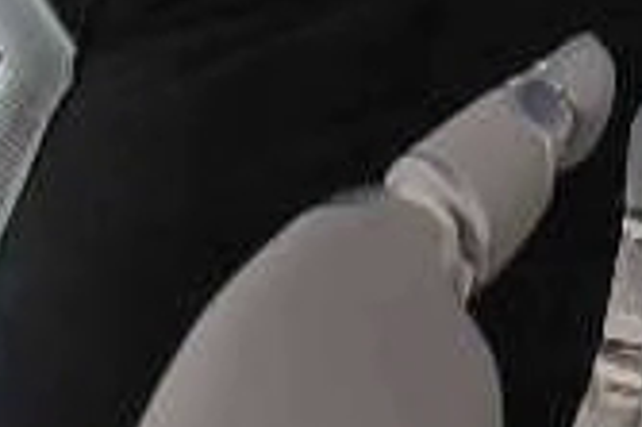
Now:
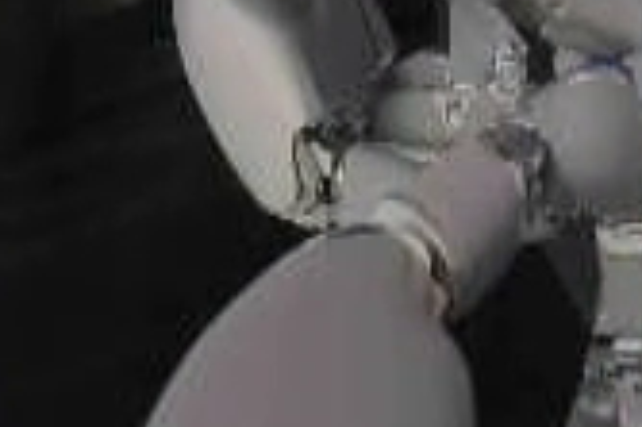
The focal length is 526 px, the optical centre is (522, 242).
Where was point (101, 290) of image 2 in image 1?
[294, 92]
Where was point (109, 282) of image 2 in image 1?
[301, 85]
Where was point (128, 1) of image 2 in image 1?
out of view
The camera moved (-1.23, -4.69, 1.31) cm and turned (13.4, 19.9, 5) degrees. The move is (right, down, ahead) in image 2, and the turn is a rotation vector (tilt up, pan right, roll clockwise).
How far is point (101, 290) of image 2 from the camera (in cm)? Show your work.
In image 1: (294, 92)
Lens distortion: too large to triangulate
Depth by eye ≈ 78.8 cm
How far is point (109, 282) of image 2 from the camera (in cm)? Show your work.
In image 1: (301, 85)
Lens distortion: too large to triangulate
Depth by eye ≈ 80.2 cm
